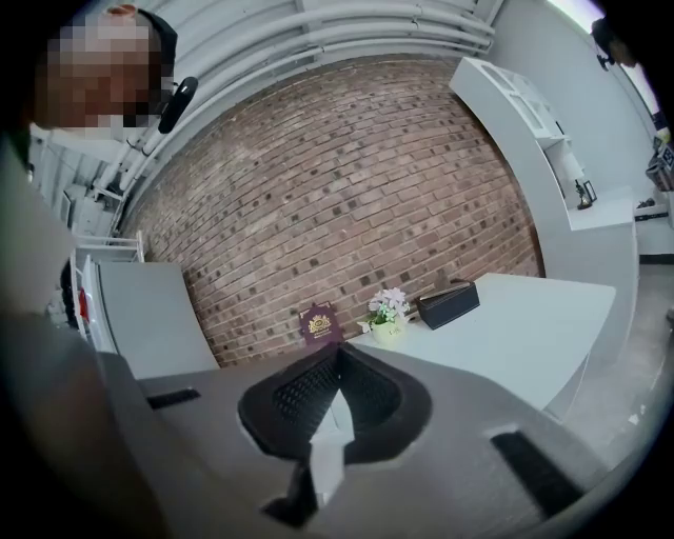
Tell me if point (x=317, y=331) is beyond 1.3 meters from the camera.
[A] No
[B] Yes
A
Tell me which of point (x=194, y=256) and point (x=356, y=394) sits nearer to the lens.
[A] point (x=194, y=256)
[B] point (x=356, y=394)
B
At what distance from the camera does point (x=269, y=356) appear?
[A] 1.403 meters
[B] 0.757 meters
B
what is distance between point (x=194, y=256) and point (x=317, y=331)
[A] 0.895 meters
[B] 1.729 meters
A
